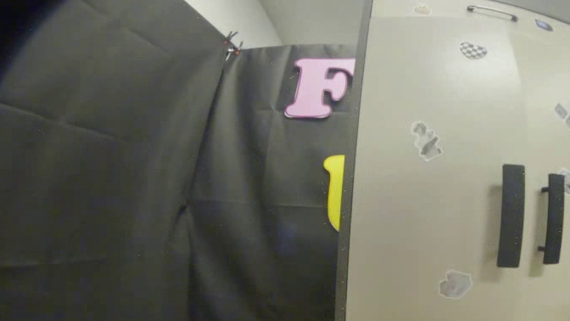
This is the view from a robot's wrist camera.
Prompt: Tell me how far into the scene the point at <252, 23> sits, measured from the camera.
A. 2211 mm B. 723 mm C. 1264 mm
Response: A.

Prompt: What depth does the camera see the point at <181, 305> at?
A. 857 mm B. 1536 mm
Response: A.

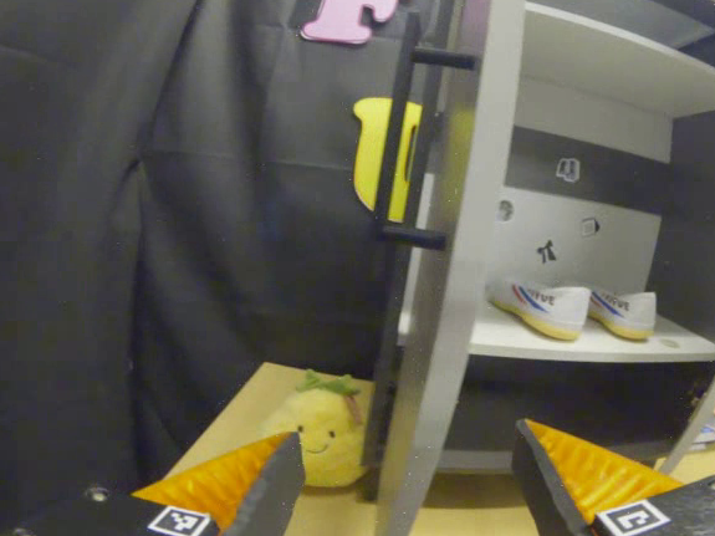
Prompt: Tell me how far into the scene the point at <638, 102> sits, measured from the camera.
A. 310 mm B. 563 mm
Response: B.

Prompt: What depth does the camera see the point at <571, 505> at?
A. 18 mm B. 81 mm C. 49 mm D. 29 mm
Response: B.

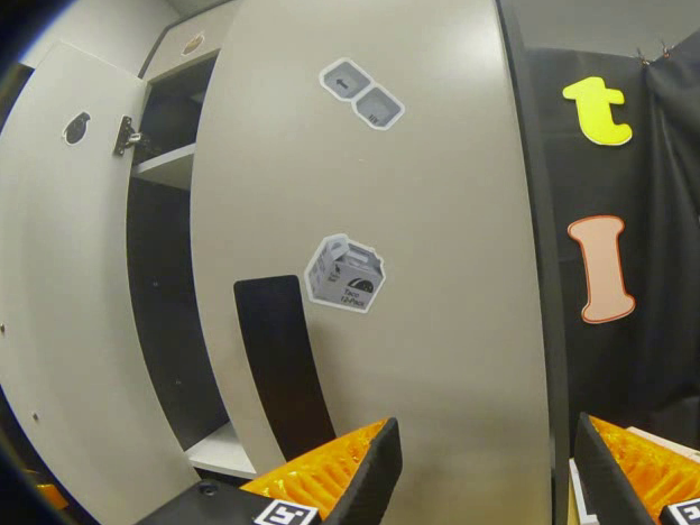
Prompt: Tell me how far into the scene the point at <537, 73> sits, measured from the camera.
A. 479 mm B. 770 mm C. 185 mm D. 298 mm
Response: B.

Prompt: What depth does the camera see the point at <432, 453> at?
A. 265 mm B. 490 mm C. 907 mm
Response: A.

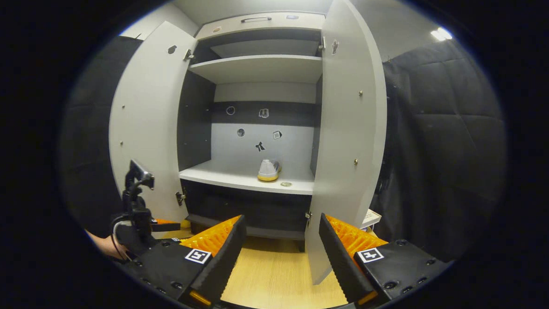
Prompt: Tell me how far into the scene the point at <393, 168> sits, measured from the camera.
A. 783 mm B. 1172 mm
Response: A.

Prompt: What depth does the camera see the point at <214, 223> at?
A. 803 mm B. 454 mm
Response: B.

